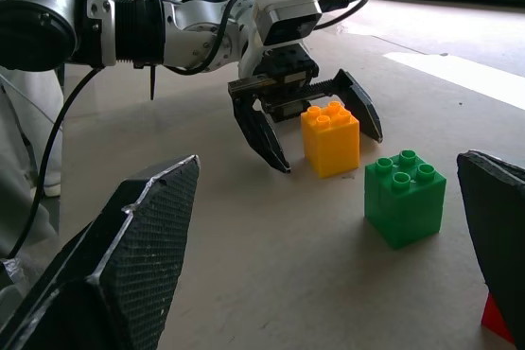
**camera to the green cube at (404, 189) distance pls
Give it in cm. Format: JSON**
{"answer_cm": 18.8}

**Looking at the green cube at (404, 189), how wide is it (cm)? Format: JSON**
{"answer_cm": 4.9}

